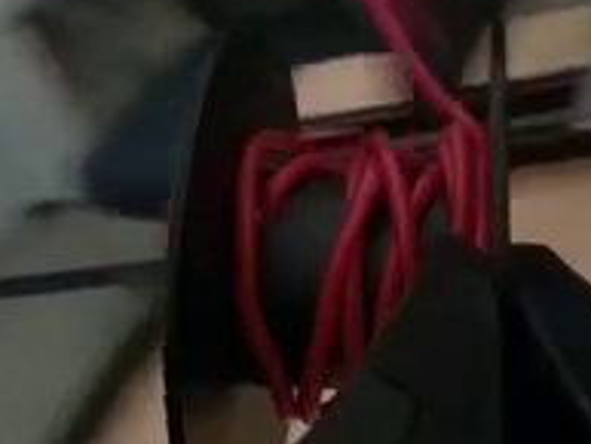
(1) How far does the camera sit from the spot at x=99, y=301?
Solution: Approximately 91.6 inches.
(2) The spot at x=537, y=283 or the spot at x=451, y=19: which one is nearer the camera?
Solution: It looks like the spot at x=537, y=283 is nearer.
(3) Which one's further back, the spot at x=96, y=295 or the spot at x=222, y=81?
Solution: The spot at x=96, y=295 is deeper.
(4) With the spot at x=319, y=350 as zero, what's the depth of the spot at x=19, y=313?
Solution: 91.2 inches, approximately.
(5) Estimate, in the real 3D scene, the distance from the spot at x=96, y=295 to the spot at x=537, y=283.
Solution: Somewhere around 91.3 inches.
